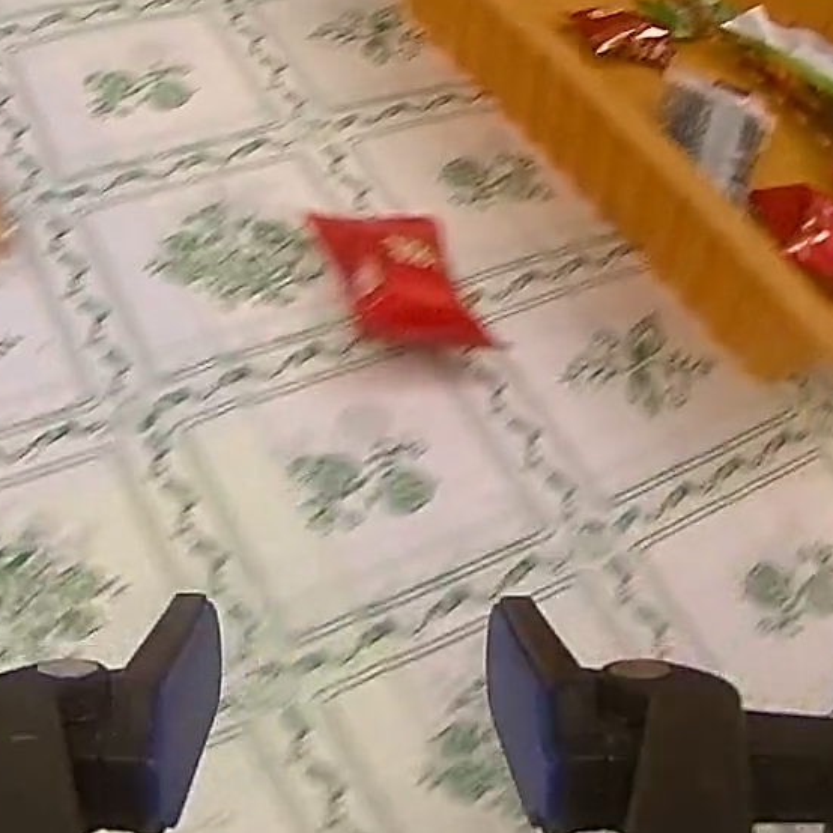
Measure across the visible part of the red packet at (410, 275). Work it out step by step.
True size ≈ 3.1 cm
Opposite edges: (350, 304), (444, 259)
Size in pixels = √((444 − 350)² + (304 − 259)²) = 104 px
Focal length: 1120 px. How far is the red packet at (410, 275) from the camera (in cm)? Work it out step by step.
Depth = focal length × true size / size in pixels = 1120 × 3.1 / 104 = 33.4 cm
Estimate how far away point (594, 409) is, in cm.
34.0
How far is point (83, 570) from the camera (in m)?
0.284
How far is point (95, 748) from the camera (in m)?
0.092
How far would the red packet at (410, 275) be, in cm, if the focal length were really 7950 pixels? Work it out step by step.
Depth = focal length × true size / size in pixels = 7950 × 3.1 / 104 = 237.0 cm
